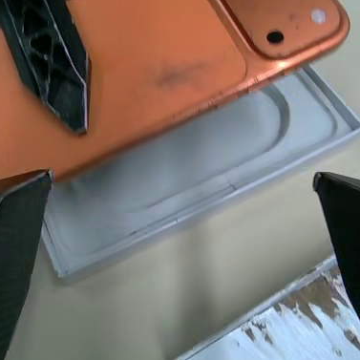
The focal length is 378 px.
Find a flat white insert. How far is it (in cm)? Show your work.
Pixel: (276, 127)
Endpoints: (45, 241), (338, 97)
Span in pixels = sqrt((338 - 45)**2 + (241 - 97)**2) = 326 px
Physical span ~ 17.9 cm
Depth = focal length * physical span / span in pixels = 378 * 17.9 / 326 = 20.8 cm
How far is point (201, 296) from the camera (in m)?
0.174
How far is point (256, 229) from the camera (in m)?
0.188
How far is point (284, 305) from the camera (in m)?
0.165
